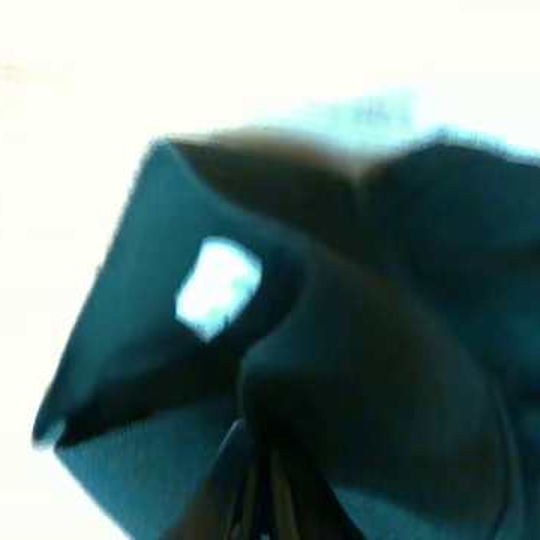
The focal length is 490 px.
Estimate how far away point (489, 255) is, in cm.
16.9
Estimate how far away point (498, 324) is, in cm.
17.2
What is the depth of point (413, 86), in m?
0.166
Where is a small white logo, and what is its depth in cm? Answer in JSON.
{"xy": [222, 282], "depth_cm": 19.1}
